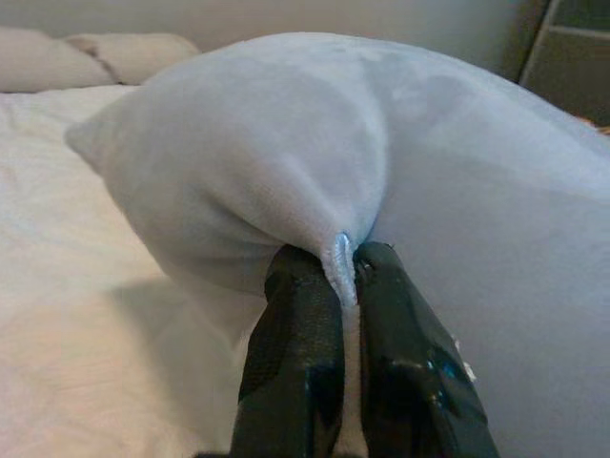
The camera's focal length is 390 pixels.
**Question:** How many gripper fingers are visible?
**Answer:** There are two gripper fingers visible.

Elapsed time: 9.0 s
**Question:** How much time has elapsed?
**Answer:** 9.0 seconds have elapsed.

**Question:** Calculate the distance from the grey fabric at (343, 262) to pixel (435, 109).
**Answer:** approximately 0.091 meters

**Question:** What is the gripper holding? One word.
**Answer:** Pillow

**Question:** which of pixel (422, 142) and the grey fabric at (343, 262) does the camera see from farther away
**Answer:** pixel (422, 142)

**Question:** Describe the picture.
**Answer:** A dark two-fingered gripper pinches the edge of a soft, pale grey pillow above a white-covered bed.

